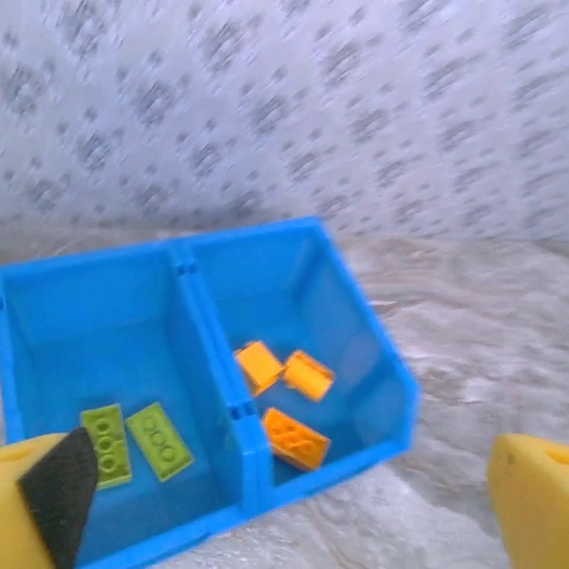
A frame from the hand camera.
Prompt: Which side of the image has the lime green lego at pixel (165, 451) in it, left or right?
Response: left

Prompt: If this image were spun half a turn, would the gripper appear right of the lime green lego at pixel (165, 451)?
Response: no

